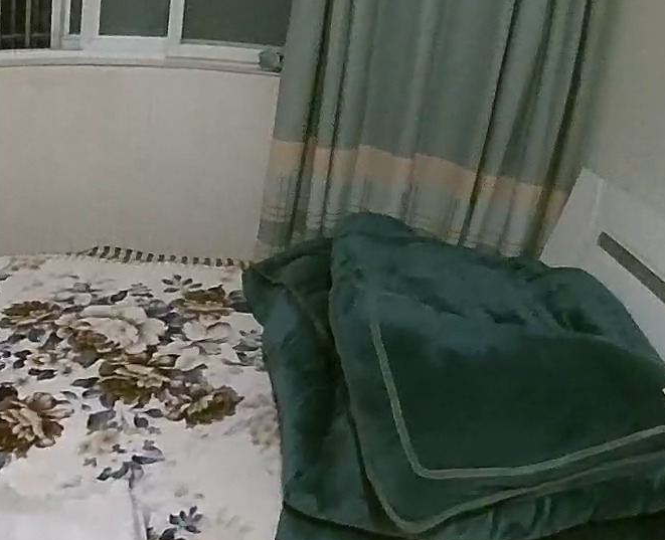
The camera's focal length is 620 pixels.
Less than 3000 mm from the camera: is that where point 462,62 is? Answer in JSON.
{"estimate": true}
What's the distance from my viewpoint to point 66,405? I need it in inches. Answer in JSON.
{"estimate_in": 40.0}
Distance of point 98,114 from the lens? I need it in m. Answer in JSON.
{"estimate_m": 1.550}
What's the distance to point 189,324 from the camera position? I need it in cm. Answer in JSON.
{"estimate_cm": 130.7}
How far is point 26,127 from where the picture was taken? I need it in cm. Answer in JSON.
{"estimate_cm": 151.7}
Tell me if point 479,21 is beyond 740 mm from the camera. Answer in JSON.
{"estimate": true}
